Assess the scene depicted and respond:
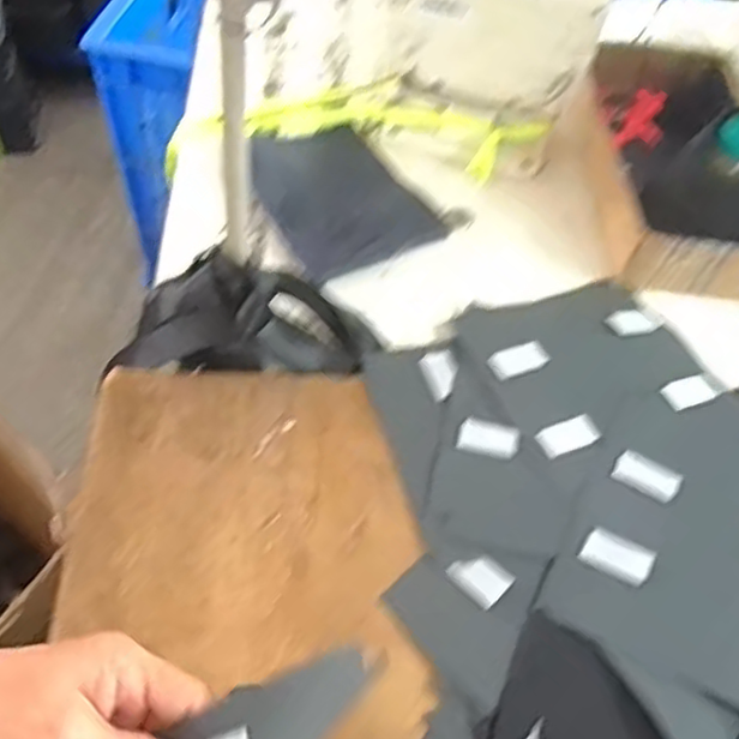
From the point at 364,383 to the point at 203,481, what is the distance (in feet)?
0.43

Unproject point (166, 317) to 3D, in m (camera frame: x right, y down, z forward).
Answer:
(-0.142, -0.036, 0.538)

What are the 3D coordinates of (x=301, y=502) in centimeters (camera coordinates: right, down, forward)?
(-4.3, 8.4, 49.5)

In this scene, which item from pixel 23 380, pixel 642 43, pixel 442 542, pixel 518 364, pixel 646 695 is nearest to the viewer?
pixel 646 695

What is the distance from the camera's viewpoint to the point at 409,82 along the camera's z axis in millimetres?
706

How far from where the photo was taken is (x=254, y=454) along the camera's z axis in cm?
51.2

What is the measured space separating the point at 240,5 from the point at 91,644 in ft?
0.96

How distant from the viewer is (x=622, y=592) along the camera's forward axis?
458 millimetres

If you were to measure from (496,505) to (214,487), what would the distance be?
179mm

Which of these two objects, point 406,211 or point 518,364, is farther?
point 406,211

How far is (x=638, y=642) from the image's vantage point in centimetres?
43.5

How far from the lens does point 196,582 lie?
462 mm

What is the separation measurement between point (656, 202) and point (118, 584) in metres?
0.49

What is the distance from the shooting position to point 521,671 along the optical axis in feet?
1.42

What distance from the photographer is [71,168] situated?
183.1 centimetres

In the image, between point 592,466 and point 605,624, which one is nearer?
point 605,624

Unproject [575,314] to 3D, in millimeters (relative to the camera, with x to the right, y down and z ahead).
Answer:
(159, -43, 608)

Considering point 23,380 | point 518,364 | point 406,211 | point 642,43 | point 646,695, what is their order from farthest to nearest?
point 23,380
point 642,43
point 406,211
point 518,364
point 646,695

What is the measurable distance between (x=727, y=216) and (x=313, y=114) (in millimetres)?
373

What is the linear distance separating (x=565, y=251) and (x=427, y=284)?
0.13 metres

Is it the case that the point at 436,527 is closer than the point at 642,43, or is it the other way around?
the point at 436,527

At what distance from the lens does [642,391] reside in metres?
0.56

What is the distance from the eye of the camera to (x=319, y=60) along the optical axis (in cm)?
78.3
